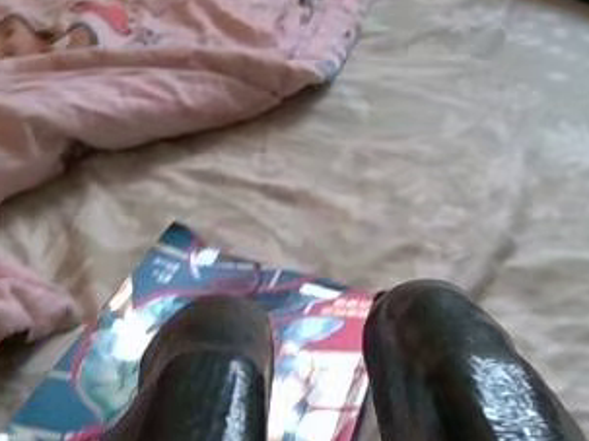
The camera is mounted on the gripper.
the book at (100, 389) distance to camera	36.2 cm
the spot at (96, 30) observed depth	70.0 cm
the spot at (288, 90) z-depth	66.5 cm
